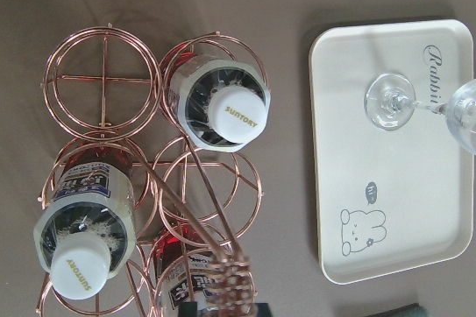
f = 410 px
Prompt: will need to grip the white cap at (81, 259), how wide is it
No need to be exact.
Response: 3 centimetres

